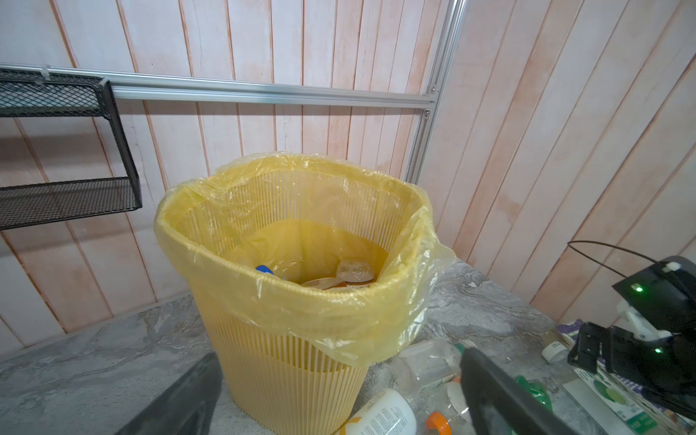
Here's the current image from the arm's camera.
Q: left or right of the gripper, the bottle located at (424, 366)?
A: Looks like right.
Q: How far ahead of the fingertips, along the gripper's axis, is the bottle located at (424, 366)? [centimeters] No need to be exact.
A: That'd be 18 cm.
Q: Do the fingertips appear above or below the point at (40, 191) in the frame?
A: In the frame, the fingertips are below the point at (40, 191).
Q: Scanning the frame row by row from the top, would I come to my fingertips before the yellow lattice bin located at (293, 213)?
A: No.
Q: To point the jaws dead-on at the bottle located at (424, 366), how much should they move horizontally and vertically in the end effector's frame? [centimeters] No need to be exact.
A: The alignment correction needed for the bottle located at (424, 366) in the end effector's frame is 13 cm to the right and 27 cm down.
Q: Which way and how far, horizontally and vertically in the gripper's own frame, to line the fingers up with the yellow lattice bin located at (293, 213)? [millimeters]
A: Shift 80 mm to the left and 83 mm down.
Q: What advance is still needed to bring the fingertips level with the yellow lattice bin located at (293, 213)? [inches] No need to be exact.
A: Approximately 12 in.
